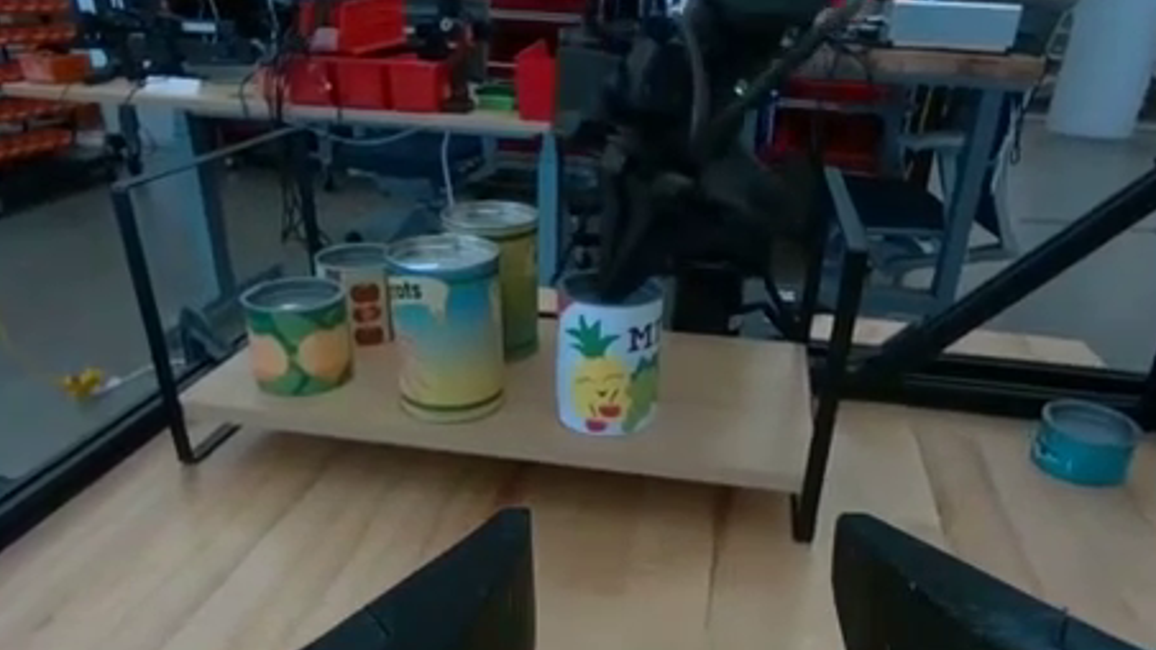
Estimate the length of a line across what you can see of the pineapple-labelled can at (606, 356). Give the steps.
Actual span: about 6.0 cm
Edges: (555, 353), (657, 359)
Span in the image = sqrt((657 - 555)^2 + (359 - 353)^2) = 102 px
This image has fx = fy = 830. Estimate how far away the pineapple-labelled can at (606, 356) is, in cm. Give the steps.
Depth = focal length * actual span / span in the image = 830 * 6.0 / 102 = 48.8 cm
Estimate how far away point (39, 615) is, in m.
0.413
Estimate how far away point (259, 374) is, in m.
0.538
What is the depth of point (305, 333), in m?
0.520
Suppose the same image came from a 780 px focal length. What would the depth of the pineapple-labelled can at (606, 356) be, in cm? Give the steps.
Depth = focal length * actual span / span in the image = 780 * 6.0 / 102 = 45.9 cm
